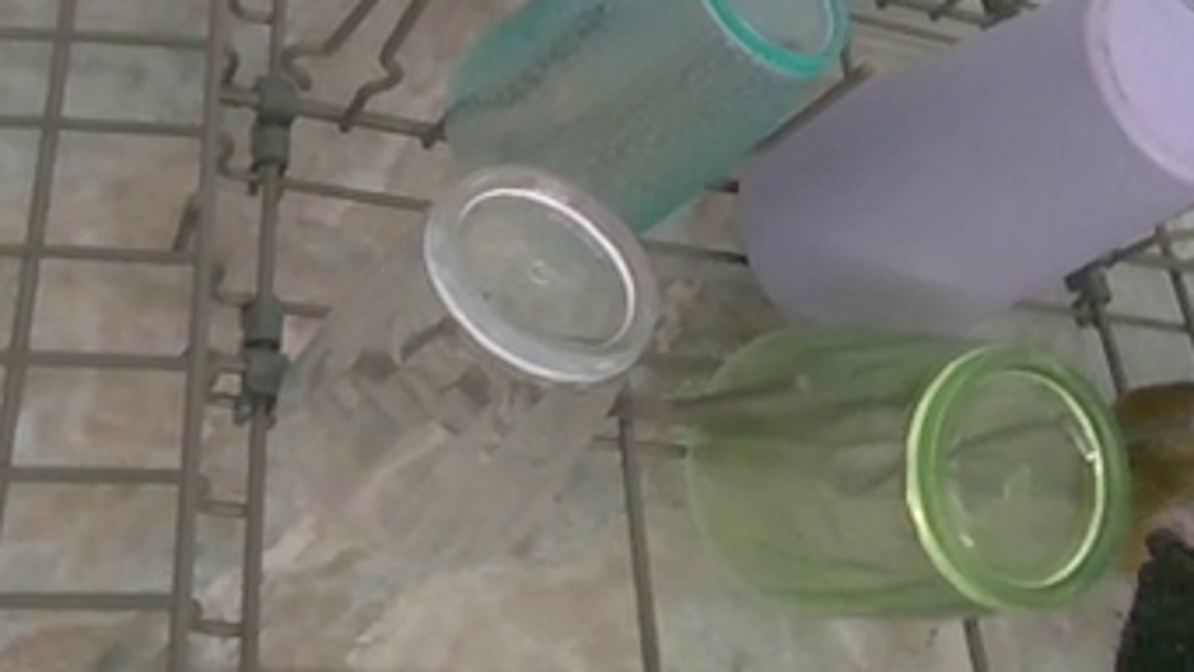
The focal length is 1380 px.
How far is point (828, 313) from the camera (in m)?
0.408
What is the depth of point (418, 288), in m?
0.300
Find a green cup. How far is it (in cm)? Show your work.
Position in the image: (866, 470)
Endpoints: (687, 465), (1128, 486)
Span in the image = √((1128 − 687)² + (486 − 465)²) = 441 px
Physical span ≈ 11.2 cm
Distance = focal length × physical span / span in the image = 1380 × 11.2 / 441 = 35.0 cm
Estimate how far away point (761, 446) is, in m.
0.358
